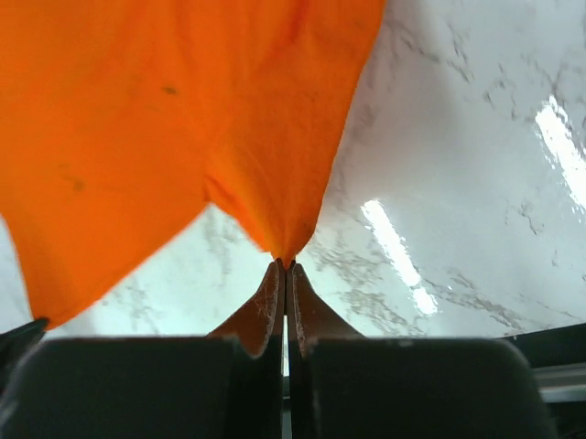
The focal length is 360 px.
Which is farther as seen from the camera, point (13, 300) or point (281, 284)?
point (13, 300)

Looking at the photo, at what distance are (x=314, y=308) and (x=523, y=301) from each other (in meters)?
0.17

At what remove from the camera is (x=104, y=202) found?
37.6 centimetres

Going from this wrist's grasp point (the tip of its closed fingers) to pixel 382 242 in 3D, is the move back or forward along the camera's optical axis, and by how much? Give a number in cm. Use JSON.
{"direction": "forward", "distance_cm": 9.1}

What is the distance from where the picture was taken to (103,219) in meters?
0.39

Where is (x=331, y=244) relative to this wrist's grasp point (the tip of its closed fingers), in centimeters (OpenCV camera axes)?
(3.1, -0.3, 11.1)

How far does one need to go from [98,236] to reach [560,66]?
0.43 m

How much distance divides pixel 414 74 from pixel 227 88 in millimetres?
129

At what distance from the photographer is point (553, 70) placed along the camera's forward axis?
0.556 feet

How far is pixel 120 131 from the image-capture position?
0.33 m

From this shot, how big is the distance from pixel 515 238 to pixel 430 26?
12.5 cm

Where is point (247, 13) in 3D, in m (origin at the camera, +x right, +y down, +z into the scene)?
(-0.028, -0.133, 0.227)

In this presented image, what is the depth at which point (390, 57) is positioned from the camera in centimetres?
20.3

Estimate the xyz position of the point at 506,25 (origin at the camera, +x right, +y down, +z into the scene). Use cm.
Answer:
(10.5, -9.5, 17.3)

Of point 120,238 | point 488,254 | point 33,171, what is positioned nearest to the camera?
point 488,254

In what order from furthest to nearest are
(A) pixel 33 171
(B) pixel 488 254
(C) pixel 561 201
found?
(A) pixel 33 171, (B) pixel 488 254, (C) pixel 561 201

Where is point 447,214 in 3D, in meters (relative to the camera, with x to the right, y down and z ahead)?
(0.094, -0.004, 0.214)

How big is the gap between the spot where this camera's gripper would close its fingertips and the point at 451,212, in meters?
0.12

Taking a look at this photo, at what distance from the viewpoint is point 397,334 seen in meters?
0.26

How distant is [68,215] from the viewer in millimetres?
421

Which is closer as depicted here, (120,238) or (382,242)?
(382,242)

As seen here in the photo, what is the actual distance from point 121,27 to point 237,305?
0.837ft

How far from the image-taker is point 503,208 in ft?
0.65

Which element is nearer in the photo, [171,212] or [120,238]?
[171,212]

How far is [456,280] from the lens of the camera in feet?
0.73

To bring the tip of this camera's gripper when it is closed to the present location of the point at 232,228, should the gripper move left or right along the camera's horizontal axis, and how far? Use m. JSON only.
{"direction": "left", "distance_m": 0.048}
